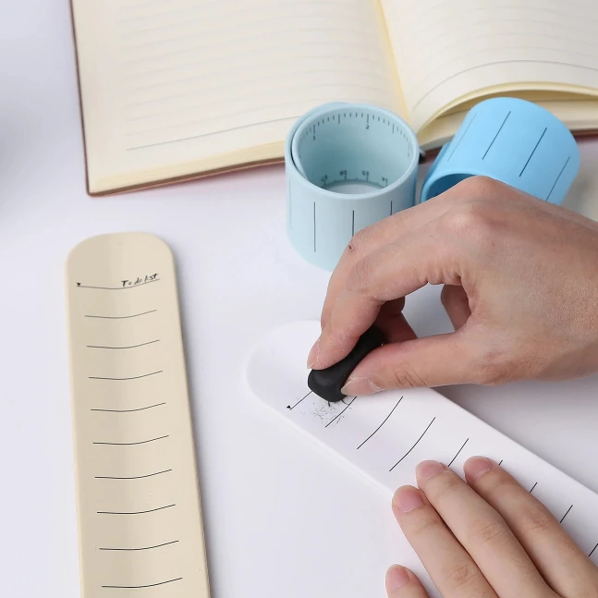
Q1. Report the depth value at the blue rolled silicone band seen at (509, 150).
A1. It's 508 millimeters away.

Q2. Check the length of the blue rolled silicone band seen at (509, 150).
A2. Probably 59 millimeters.

